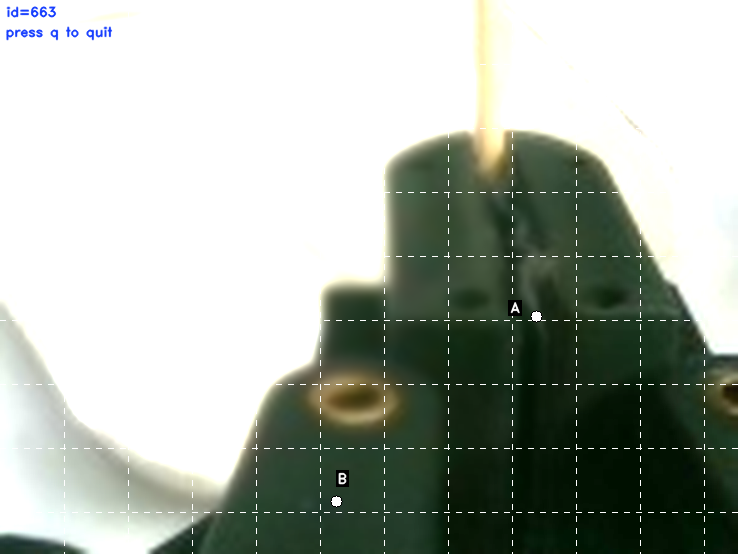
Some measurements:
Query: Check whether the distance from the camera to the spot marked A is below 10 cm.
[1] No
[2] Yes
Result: 2
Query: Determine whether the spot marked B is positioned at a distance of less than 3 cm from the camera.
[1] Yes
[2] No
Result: 2
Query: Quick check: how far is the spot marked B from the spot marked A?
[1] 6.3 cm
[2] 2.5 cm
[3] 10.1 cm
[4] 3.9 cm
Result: 2
